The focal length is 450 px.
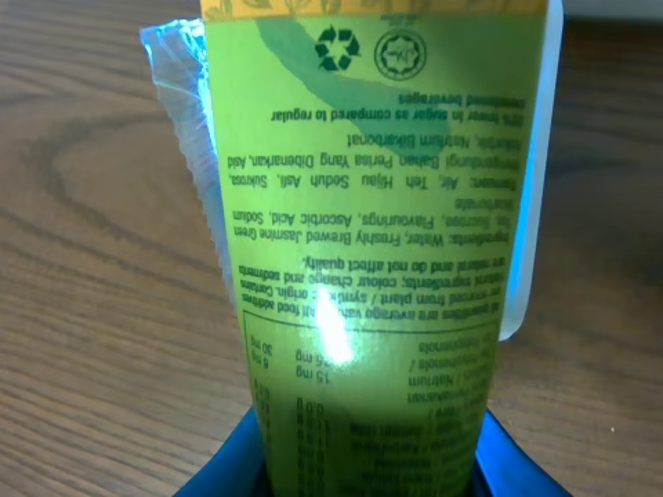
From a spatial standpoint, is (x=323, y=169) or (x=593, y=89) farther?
(x=593, y=89)

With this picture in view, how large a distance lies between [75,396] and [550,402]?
0.215 metres

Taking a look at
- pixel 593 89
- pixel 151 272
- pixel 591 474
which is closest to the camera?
pixel 591 474

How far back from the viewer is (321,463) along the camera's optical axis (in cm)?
5.9

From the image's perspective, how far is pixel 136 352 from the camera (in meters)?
0.216

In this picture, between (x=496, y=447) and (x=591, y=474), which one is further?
(x=591, y=474)

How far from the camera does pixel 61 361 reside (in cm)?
22.5

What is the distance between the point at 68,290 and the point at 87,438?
0.235ft

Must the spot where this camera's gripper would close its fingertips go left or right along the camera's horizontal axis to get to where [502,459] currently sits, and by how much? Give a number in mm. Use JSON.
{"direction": "right", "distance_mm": 18}

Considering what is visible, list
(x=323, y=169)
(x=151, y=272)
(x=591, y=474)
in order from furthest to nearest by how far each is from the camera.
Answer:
(x=151, y=272) > (x=591, y=474) > (x=323, y=169)

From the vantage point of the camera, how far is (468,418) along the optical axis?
6.0cm

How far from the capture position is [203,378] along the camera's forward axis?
8.19 inches

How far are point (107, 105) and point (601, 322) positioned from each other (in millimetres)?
260

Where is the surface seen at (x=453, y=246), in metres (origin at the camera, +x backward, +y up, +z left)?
(-0.054, 0.000, -0.015)

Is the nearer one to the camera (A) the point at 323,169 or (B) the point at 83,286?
(A) the point at 323,169

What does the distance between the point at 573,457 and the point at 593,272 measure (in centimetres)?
7.4

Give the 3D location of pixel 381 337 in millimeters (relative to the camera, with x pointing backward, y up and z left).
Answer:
(-55, -11, -6)

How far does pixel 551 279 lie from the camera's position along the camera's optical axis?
0.596ft

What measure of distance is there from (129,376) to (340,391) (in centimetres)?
18.9

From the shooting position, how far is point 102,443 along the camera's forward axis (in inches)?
8.38

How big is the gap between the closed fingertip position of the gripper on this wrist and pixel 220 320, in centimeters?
13.0

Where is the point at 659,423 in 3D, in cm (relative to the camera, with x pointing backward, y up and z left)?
(-16.5, -6.8, -12.7)

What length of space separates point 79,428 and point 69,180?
12.4cm

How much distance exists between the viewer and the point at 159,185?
0.228 m

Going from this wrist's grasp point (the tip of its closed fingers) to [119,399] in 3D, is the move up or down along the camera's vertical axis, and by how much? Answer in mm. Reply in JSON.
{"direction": "down", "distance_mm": 36}

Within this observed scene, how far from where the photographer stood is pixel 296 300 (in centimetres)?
5.7

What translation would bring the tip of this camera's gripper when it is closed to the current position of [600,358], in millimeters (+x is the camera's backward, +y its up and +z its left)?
(-78, -10, -102)
